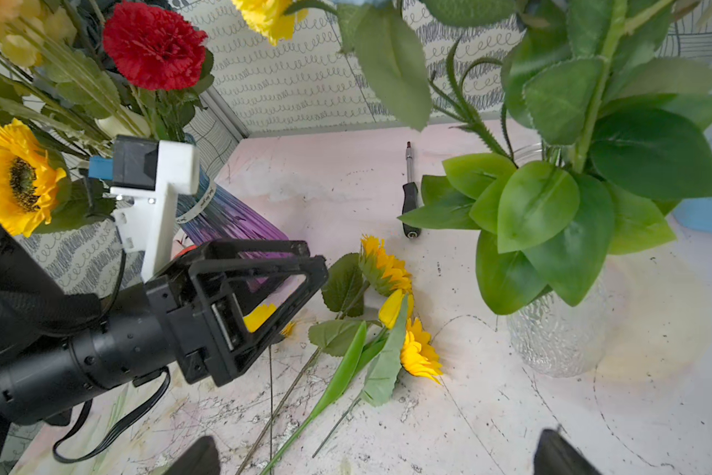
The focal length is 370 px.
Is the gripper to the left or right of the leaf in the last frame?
Left.
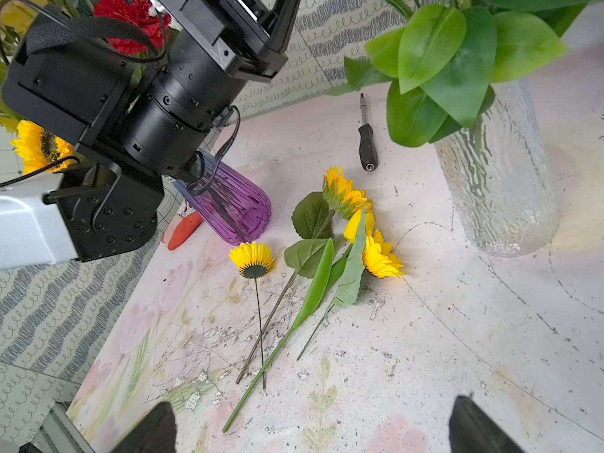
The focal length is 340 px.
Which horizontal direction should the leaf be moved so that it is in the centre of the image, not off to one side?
Left.
